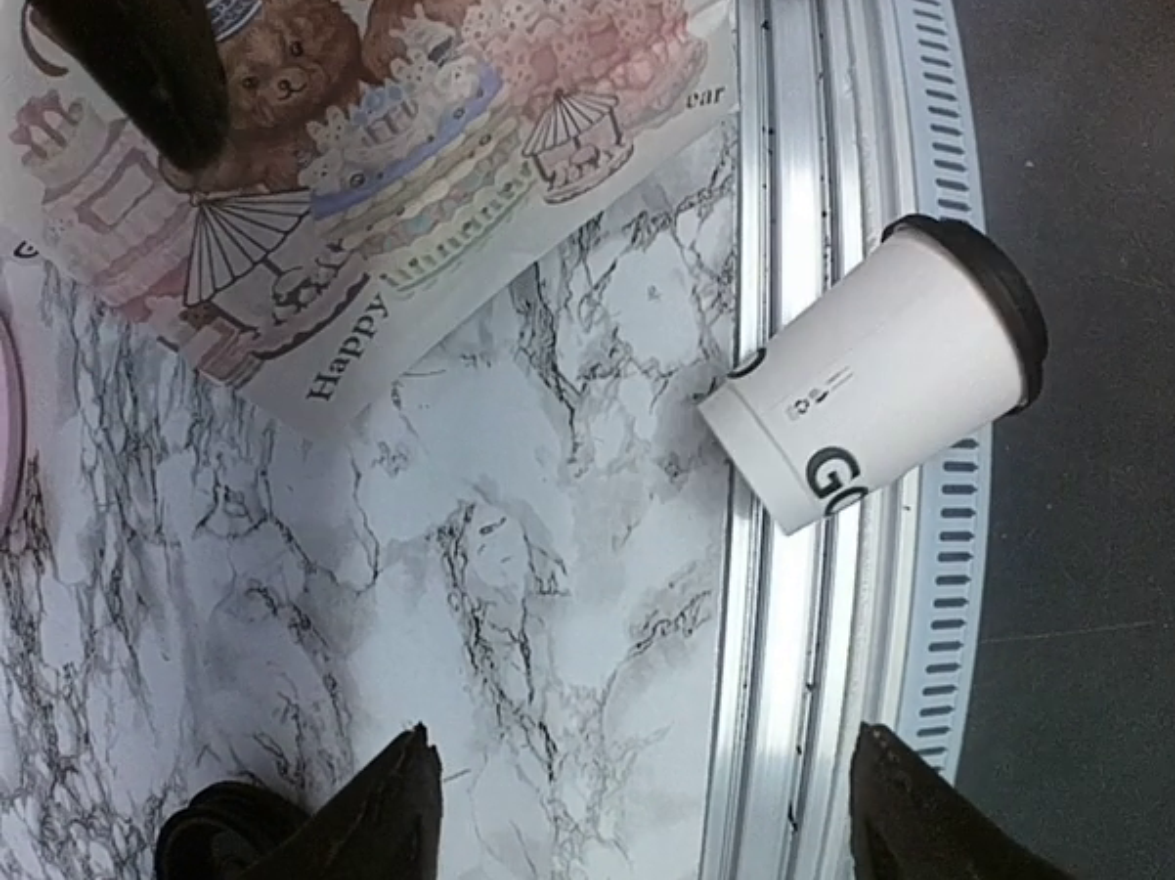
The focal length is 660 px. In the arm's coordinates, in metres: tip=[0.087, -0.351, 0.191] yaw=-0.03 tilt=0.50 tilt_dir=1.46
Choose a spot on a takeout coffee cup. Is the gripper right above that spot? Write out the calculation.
Takeout coffee cup: at (923, 347)
Going straight down, the gripper lands at: (627, 580)
Error right in the picture ≈ 0.097 m
Error up in the picture ≈ 0.085 m
Picture right, in the arm's axes = (cos(yaw), sin(yaw)) = (cos(-0.03), sin(-0.03)) = (1.000, -0.030)
Picture up, in the arm's axes = (-sin(yaw), cos(yaw)) = (0.030, 1.000)
Move = error right * picture right + error up * picture up = 0.097 * (1.000, -0.030) + 0.085 * (0.030, 1.000) = (0.100, 0.082) m
New position = tip + move = (0.087, -0.351) + (0.100, 0.082) = (0.187, -0.269) m
Distance to move = sqrt(0.100^2 + 0.082^2) = 0.129 m
Lined up (within 0.02 m)? 0.129 >= 0.02, so no
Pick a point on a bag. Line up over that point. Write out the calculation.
Bag: at (444, 102)
Going straight down, the gripper lands at: (627, 580)
Error right in the picture ≈ -0.046 m
Error up in the picture ≈ 0.140 m
Picture right, in the arm's axes = (cos(yaw), sin(yaw)) = (cos(-0.03), sin(-0.03)) = (1.000, -0.030)
Picture up, in the arm's axes = (-sin(yaw), cos(yaw)) = (0.030, 1.000)
Move = error right * picture right + error up * picture up = -0.046 * (1.000, -0.030) + 0.140 * (0.030, 1.000) = (-0.042, 0.141) m
New position = tip + move = (0.087, -0.351) + (-0.042, 0.141) = (0.045, -0.210) m
Distance to move = sqrt((-0.042)^2 + 0.141^2) = 0.147 m
Lined up before moving (within 0.02 m)? 0.147 >= 0.02, so no
